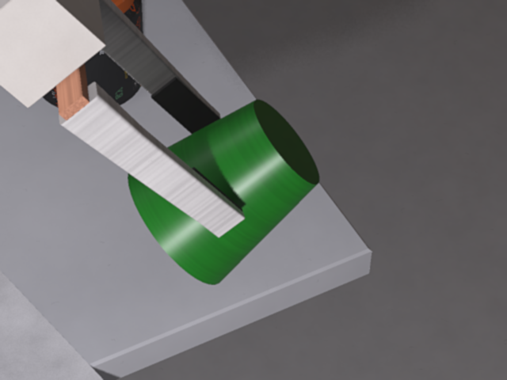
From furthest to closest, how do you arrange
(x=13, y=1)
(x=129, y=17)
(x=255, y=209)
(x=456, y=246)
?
(x=456, y=246), (x=129, y=17), (x=255, y=209), (x=13, y=1)

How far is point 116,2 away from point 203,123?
294 mm

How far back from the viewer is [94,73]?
46.57 inches

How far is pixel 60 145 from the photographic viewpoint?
119.9 centimetres

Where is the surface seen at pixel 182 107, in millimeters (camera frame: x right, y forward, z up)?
(-39, 875, 46)

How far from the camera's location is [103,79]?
46.87 inches

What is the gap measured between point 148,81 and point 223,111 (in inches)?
14.22

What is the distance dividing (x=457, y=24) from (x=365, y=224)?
1.568 feet

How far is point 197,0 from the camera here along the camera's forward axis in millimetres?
2687

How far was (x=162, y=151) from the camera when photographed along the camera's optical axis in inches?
30.38

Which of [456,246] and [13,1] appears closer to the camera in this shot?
[13,1]

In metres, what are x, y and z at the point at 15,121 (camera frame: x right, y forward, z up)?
(-0.183, 1.215, 0.053)

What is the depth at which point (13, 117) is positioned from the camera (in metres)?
1.217

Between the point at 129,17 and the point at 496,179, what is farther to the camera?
the point at 496,179

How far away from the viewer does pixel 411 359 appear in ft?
7.217

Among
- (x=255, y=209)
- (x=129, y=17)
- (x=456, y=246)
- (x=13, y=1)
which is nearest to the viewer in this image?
(x=13, y=1)

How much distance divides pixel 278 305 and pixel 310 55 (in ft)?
4.946

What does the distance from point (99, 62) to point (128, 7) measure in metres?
0.047

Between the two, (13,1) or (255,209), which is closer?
(13,1)

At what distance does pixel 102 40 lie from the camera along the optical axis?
0.750 metres

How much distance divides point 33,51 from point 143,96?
1.609 feet

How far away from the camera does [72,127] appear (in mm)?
748

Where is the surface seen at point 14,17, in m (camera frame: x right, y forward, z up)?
(-0.111, 0.732, 0.080)
